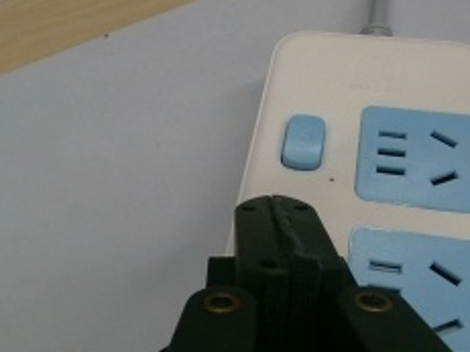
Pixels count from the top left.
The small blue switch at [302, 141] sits 12.9 cm from the camera.
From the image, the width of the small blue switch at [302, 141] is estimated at 1.1 cm.
